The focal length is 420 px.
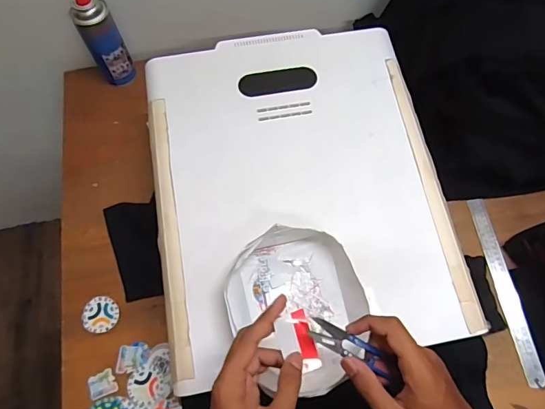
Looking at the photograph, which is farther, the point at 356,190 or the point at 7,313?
the point at 7,313

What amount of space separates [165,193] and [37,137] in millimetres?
1396

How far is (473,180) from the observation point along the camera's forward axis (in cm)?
72.6

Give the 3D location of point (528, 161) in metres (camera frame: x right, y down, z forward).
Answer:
(0.423, -0.071, 0.681)

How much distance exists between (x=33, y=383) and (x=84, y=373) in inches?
38.81

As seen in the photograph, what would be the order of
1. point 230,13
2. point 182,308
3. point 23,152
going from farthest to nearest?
1. point 23,152
2. point 230,13
3. point 182,308

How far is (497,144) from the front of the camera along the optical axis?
682 mm

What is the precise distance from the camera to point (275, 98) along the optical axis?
65.7 centimetres

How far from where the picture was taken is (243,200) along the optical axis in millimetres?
600

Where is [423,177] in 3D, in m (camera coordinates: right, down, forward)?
(0.218, -0.039, 0.602)

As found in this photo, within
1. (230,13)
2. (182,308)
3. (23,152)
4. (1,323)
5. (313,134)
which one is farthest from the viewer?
(23,152)

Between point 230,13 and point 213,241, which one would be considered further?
point 230,13

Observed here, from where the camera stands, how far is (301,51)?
27.15 inches

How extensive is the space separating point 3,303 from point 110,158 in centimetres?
101.5

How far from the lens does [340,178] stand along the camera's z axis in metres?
0.599

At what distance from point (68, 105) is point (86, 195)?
216 millimetres

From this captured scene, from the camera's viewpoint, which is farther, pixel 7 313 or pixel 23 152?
pixel 23 152

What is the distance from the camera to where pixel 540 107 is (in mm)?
630

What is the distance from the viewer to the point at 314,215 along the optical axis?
22.70 inches

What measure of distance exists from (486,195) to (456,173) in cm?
6.2

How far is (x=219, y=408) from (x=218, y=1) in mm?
875

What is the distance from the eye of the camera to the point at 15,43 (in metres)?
1.711

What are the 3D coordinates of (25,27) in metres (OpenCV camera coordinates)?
(-0.951, -0.681, 1.694)
